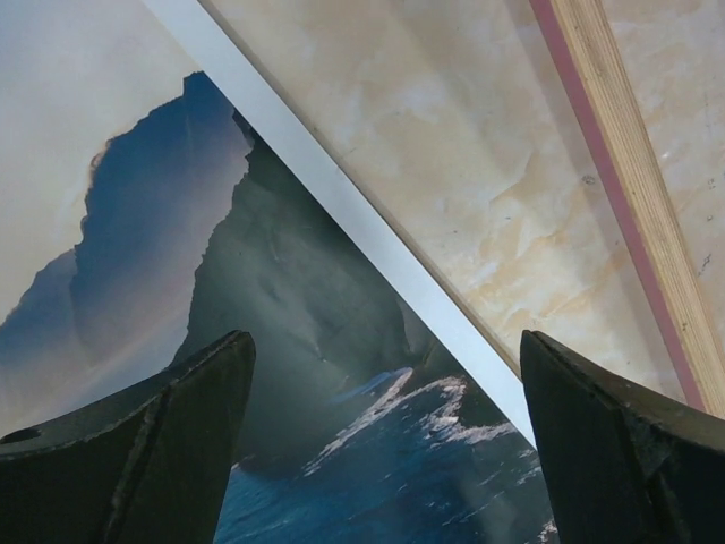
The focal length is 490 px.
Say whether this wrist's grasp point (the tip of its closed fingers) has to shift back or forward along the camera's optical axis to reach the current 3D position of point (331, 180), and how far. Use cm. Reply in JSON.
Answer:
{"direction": "forward", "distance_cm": 5.4}

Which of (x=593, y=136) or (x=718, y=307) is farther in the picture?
(x=718, y=307)

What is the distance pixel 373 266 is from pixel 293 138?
63mm

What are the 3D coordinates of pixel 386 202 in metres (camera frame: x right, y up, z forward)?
(0.011, 0.030, 0.208)

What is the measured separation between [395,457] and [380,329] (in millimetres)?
74

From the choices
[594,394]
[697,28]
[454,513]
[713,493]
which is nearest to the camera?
[713,493]

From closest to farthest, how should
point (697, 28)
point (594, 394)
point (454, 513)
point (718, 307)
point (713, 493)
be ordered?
1. point (713, 493)
2. point (594, 394)
3. point (697, 28)
4. point (718, 307)
5. point (454, 513)

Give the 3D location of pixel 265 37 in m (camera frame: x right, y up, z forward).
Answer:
(-0.037, 0.089, 0.187)

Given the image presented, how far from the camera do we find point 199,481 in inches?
4.18

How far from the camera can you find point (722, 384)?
0.761 feet

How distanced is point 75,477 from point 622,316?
223 millimetres

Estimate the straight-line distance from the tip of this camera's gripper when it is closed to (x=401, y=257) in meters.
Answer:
0.069

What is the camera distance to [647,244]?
209 mm

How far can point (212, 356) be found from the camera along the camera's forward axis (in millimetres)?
116

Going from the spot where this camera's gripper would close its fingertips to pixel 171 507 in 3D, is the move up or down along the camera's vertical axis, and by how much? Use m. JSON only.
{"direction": "down", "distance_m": 0.025}

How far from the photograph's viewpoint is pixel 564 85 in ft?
0.616

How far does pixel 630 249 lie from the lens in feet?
0.690

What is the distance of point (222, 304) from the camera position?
8.94 inches

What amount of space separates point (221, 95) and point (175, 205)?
0.051m

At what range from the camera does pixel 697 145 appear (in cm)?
19.3

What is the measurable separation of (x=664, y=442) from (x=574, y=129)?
0.155 metres

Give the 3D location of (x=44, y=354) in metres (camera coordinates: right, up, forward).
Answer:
(-0.154, -0.040, 0.242)

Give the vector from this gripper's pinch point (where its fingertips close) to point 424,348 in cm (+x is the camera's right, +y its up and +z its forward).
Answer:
(2.2, -1.7, 8.0)

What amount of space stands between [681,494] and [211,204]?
190 mm

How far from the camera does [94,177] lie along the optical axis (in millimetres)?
208
